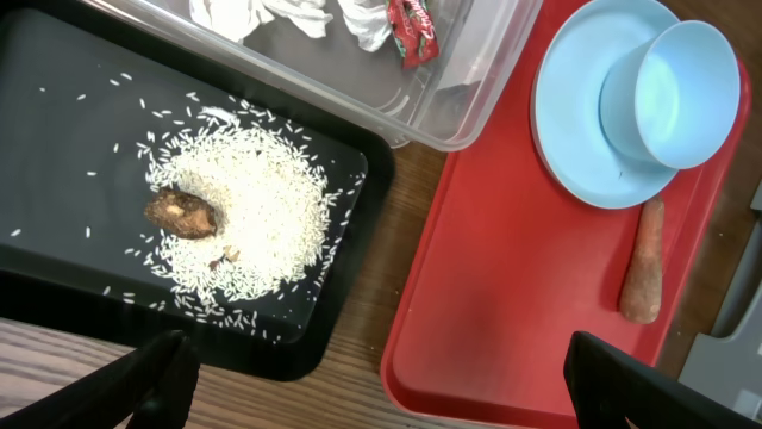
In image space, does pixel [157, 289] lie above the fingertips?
yes

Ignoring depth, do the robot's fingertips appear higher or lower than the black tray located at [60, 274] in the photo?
lower

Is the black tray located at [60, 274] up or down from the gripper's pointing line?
down

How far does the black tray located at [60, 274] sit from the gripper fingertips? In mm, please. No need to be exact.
271mm

